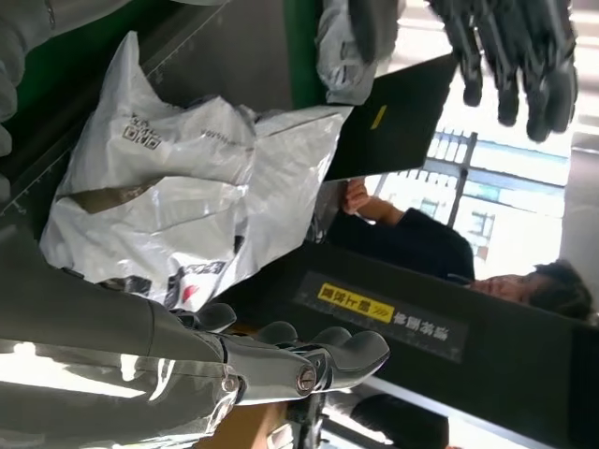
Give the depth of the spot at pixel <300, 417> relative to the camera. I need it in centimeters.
59.6
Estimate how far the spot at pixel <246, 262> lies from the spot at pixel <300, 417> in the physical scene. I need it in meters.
0.290
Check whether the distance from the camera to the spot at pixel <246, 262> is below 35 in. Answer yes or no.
yes
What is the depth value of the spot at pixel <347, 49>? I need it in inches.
25.9
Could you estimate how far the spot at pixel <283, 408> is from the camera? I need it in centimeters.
61.6
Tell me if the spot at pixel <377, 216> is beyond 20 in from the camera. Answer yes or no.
yes
